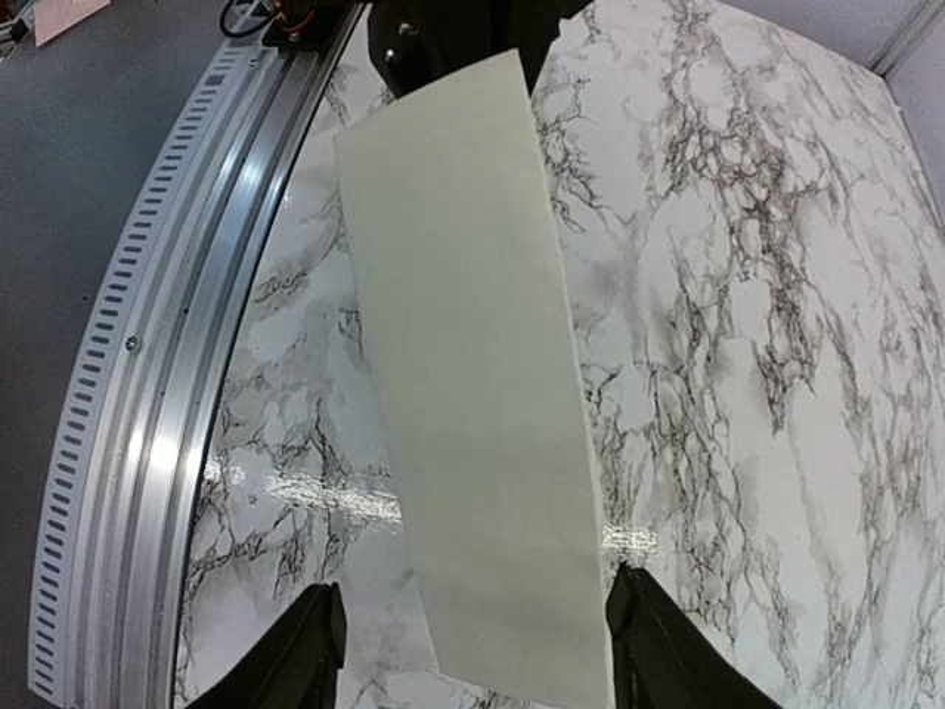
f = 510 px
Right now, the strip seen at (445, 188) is 97 millimeters from the gripper tips.
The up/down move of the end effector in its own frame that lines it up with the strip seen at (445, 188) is 70 millimeters up.
